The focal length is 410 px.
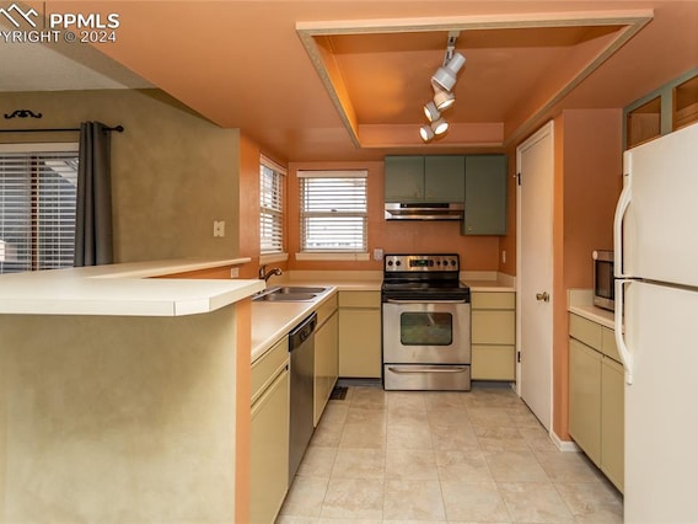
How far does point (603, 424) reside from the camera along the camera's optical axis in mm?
2108

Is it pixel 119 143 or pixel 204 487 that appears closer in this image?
pixel 204 487

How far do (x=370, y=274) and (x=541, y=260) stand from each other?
181cm

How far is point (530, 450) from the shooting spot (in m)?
2.54

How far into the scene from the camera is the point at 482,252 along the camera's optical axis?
13.7ft

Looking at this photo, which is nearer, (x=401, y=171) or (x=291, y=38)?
(x=291, y=38)

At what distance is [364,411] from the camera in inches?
125

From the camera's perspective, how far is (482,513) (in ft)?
6.39

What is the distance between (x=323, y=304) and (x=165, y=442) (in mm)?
1712

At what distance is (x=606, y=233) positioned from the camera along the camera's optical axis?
2.54 m

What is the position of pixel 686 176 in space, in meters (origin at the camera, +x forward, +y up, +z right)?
(1.25, 0.26, 1.05)

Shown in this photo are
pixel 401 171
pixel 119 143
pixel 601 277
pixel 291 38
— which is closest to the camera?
pixel 291 38

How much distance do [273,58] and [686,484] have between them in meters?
2.19

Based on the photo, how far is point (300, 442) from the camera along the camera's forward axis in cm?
222

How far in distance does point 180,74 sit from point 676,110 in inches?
97.7

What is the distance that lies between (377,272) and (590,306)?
2161mm

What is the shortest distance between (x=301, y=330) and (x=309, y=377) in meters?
0.39

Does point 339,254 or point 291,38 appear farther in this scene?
point 339,254

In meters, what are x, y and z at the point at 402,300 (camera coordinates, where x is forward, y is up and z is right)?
(3.54, -0.33, 0.46)

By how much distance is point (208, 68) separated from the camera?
1.93m

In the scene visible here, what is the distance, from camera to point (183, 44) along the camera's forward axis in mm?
1693

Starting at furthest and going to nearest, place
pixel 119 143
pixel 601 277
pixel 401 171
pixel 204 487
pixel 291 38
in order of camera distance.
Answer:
1. pixel 401 171
2. pixel 119 143
3. pixel 601 277
4. pixel 291 38
5. pixel 204 487

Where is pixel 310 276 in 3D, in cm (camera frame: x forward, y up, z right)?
(433, -15, -40)
